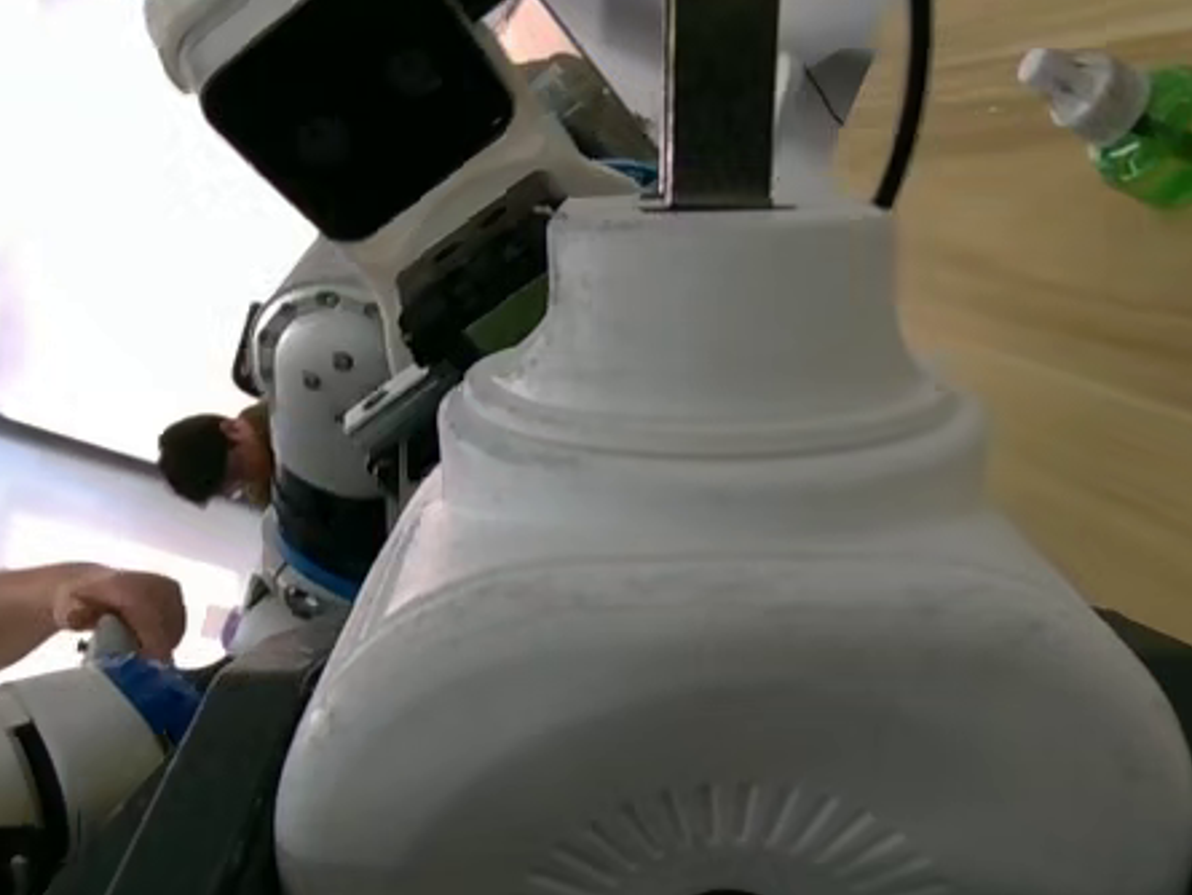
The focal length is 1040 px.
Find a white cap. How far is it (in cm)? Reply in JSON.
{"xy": [1094, 92], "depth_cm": 36.4}
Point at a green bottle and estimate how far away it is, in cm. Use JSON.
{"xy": [1166, 138], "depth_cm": 36.3}
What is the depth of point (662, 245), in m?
0.062
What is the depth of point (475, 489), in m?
0.069
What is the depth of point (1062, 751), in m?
0.060
